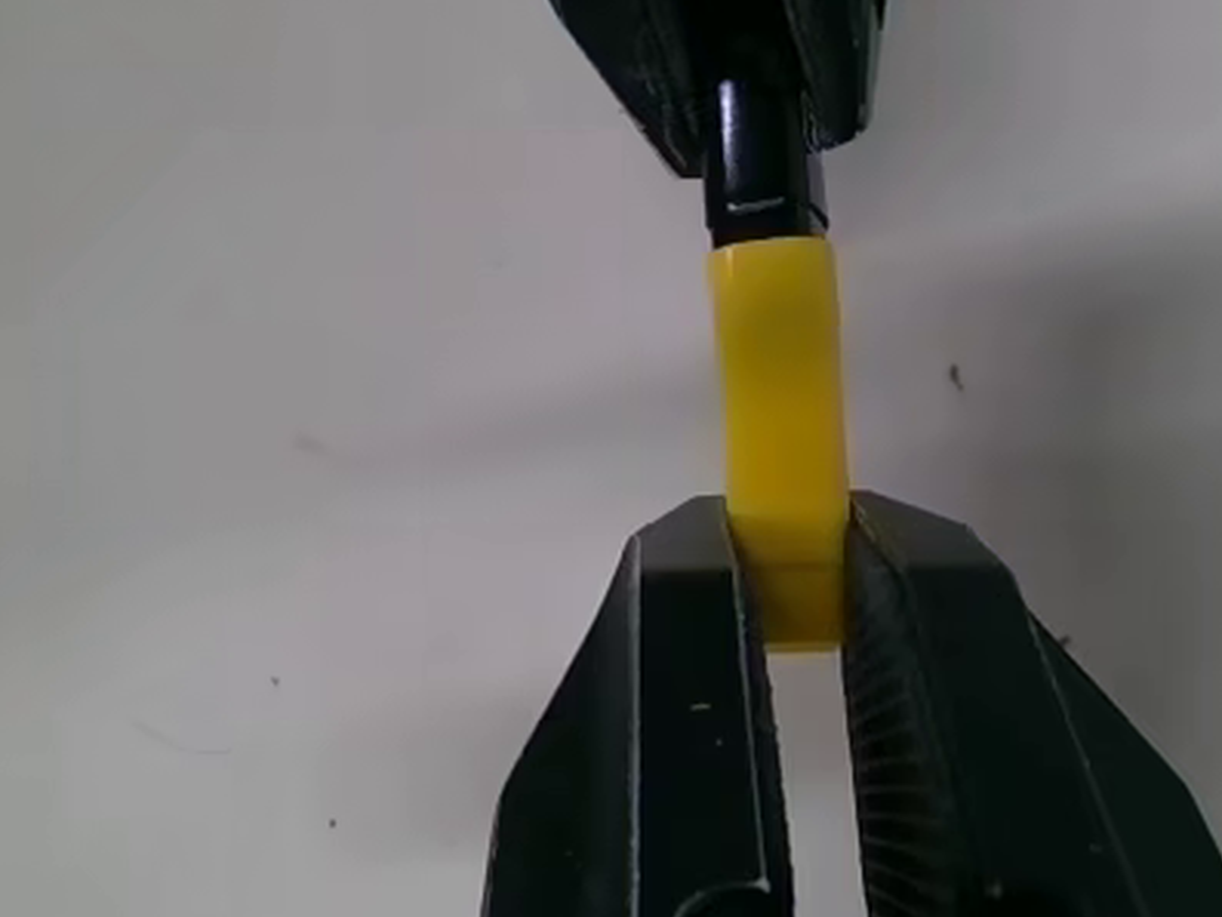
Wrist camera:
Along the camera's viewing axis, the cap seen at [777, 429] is 9.3cm out.
